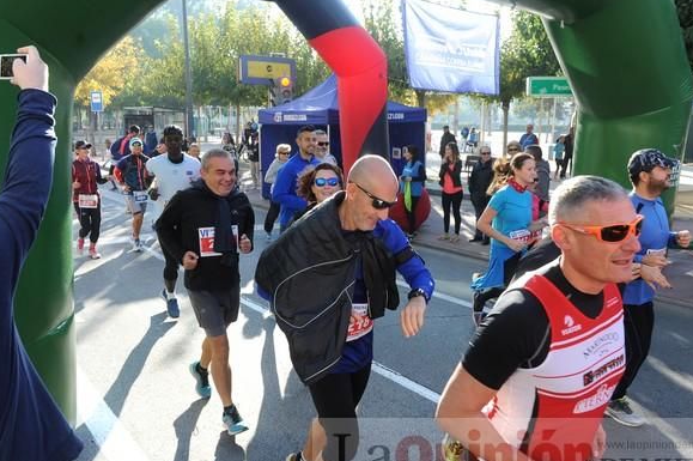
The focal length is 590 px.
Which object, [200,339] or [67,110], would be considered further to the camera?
[200,339]

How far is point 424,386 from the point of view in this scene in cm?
463

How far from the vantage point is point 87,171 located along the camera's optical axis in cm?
916

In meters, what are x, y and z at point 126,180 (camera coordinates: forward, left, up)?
(9.59, 3.54, 0.81)

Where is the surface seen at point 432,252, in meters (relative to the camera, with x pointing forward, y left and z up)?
(9.93, -1.46, -0.36)

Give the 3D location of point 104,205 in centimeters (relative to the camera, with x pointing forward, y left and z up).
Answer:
(1538, 623, 65)

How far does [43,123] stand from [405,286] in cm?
604

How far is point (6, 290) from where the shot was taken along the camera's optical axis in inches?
59.6

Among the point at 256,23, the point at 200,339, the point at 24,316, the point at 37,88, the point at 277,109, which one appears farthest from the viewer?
the point at 256,23

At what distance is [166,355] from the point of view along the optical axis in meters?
5.29

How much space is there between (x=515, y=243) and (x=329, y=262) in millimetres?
2691

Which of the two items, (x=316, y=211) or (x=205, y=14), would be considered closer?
(x=316, y=211)

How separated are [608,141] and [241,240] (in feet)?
17.9

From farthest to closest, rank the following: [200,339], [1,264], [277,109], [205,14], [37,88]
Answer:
[205,14] > [277,109] > [200,339] > [37,88] > [1,264]

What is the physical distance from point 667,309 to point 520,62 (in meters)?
15.3

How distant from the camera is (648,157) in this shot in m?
3.80

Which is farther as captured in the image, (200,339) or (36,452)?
(200,339)

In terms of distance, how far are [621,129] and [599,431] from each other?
20.9ft

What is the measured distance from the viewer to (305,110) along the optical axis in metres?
13.2

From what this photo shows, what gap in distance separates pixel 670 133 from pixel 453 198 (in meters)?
4.16

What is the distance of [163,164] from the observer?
6.61 meters

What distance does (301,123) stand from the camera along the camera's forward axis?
13522 mm

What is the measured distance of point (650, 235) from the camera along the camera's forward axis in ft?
12.5
